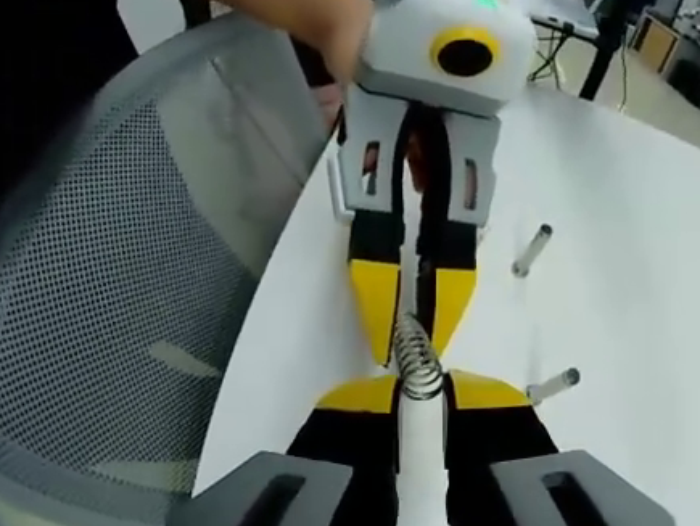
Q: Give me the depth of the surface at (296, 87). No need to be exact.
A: The depth is 13 inches.
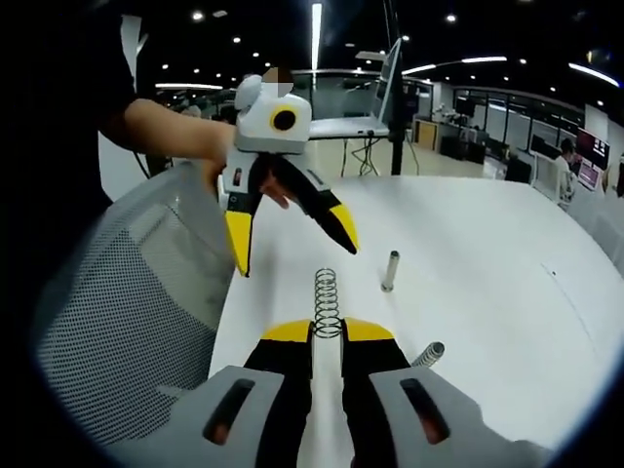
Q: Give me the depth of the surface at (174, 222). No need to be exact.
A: The depth is 9 inches.
